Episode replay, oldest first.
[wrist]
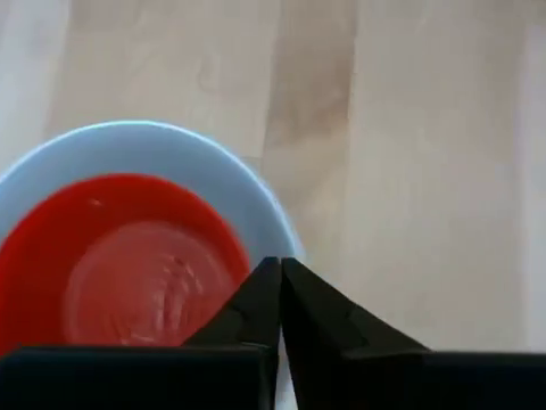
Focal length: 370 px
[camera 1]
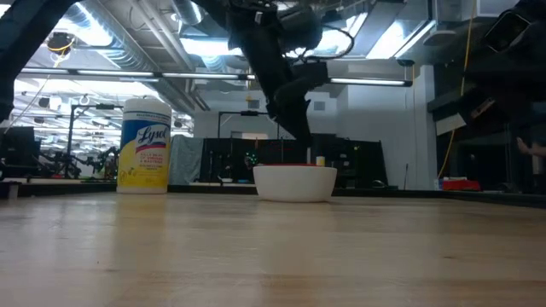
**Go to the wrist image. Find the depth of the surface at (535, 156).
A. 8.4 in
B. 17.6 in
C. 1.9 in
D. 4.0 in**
A

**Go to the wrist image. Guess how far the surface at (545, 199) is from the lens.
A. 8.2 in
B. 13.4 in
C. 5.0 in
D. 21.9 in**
A

